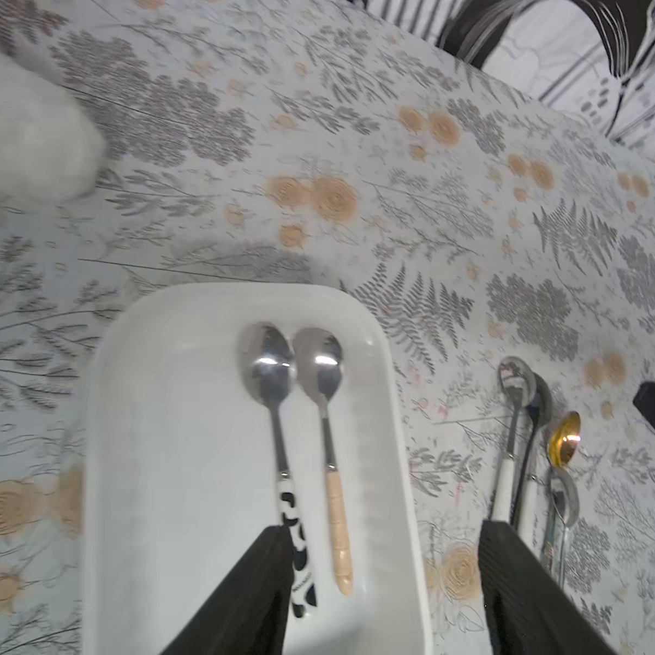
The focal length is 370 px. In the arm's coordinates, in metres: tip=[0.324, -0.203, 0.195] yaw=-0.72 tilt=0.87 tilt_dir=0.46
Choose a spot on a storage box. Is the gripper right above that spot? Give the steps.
Storage box: at (179, 454)
Where the gripper would land: (272, 488)
Gap right in the picture ≈ -0.059 m
Gap up in the picture ≈ 0.022 m
Picture right, in the arm's axes = (cos(yaw), sin(yaw)) = (cos(-0.72), sin(-0.72)) = (0.752, -0.659)
Picture up, in the arm's axes = (-sin(yaw), cos(yaw)) = (0.659, 0.752)
Move = gap right * picture right + gap up * picture up = -0.059 * (0.752, -0.659) + 0.022 * (0.659, 0.752) = (-0.030, 0.055) m
New position = tip + move = (0.324, -0.203) + (-0.030, 0.055) = (0.294, -0.148) m
Distance to move = sqrt((-0.030)^2 + 0.055^2) = 0.063 m
Lined up (within 0.02 m)? 0.063 >= 0.02, so no
